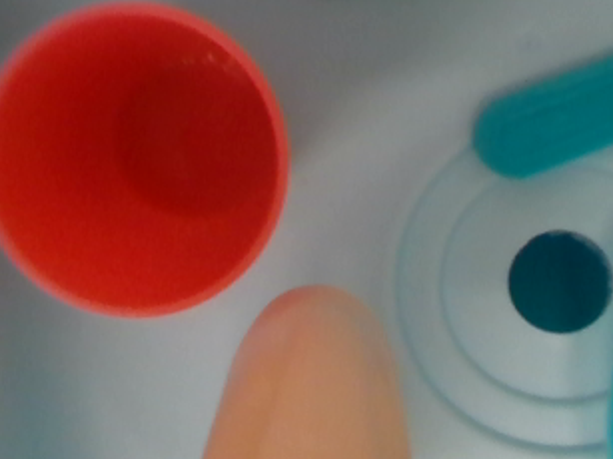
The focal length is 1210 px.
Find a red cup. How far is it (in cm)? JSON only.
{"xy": [128, 140], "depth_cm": 21.0}
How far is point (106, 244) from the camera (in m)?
0.18
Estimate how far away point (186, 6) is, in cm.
21.0
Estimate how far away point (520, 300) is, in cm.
21.3
